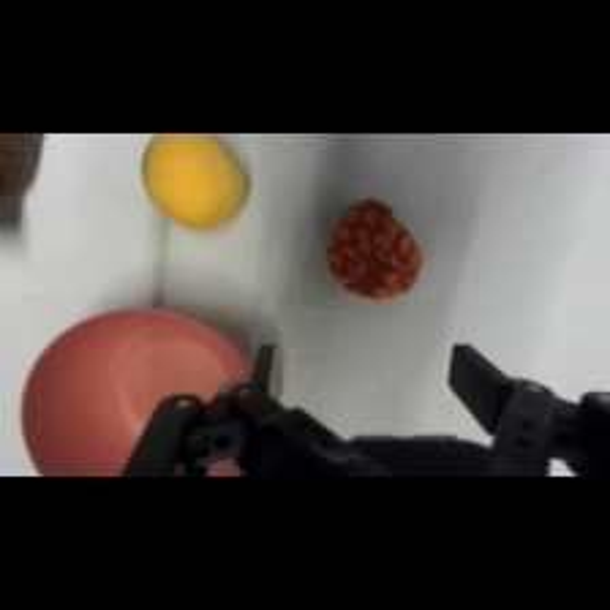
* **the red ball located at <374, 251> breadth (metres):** 0.058
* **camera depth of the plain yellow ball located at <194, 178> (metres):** 0.203
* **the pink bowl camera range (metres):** 0.281
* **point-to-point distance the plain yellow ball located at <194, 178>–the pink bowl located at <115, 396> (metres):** 0.197
